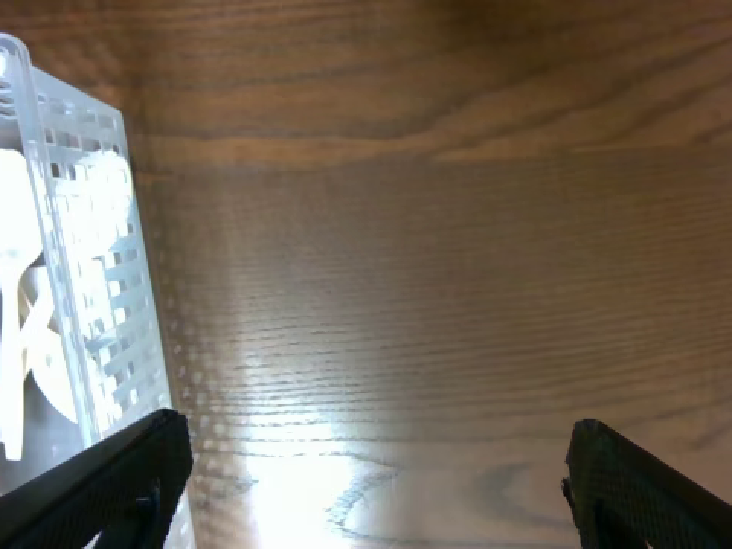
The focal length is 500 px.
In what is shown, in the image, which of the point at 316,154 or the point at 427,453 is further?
the point at 427,453

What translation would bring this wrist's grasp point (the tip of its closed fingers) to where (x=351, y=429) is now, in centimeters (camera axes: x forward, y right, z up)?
(19.5, -1.0, -5.6)

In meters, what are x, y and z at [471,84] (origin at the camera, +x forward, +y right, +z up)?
(0.259, 0.056, 0.100)

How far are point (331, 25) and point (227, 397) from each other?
0.698 feet

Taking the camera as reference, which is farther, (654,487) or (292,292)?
(292,292)

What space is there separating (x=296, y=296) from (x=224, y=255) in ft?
0.150

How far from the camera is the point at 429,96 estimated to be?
26.1cm

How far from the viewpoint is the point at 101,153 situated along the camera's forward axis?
23.6cm

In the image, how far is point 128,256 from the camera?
255 millimetres

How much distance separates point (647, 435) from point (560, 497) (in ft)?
0.209

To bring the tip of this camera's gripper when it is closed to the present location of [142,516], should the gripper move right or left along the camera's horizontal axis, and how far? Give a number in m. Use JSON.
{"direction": "left", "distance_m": 0.038}

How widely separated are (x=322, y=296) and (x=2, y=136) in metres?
0.188

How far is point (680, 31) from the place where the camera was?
253 mm

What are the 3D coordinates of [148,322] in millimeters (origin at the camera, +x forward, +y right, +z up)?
(269, -117, -26)

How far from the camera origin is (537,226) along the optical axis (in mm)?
271

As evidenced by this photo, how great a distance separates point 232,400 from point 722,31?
0.334 m

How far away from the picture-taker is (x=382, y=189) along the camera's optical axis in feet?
0.882

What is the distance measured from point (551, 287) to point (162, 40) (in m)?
0.248

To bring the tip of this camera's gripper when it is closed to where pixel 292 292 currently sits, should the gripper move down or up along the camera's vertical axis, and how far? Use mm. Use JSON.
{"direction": "up", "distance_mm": 25}

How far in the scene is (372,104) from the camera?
262mm

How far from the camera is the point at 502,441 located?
0.290 metres

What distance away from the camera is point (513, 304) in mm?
277

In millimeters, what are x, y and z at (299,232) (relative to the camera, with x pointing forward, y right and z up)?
(273, -36, 23)

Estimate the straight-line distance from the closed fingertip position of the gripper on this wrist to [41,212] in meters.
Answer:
0.159

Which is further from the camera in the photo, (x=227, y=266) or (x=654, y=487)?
(x=227, y=266)
